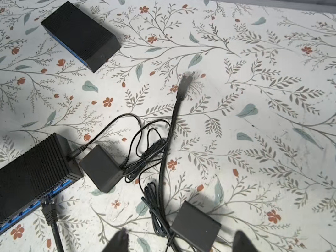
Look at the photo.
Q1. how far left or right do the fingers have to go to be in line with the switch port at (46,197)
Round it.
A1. 17cm to the left

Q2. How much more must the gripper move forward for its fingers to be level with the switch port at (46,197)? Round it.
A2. 14cm

